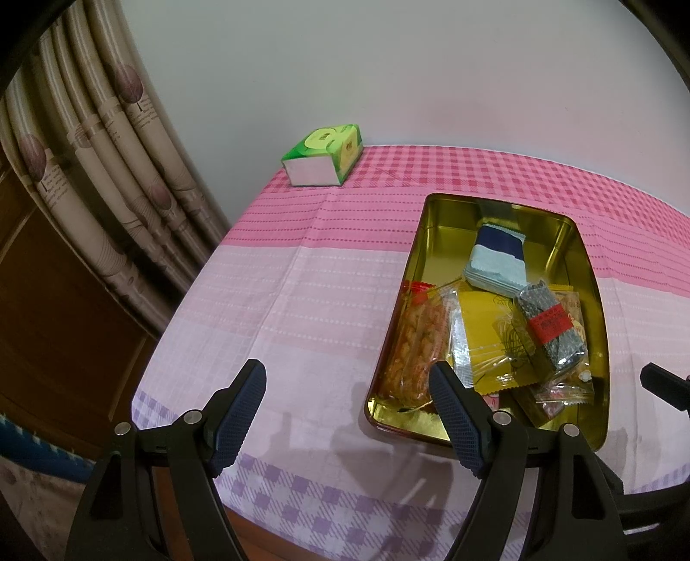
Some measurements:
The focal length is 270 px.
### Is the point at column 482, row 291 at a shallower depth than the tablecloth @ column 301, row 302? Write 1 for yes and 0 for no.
1

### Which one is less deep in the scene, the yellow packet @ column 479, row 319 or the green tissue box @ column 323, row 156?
the yellow packet

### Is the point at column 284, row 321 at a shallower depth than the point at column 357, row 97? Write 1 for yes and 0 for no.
1

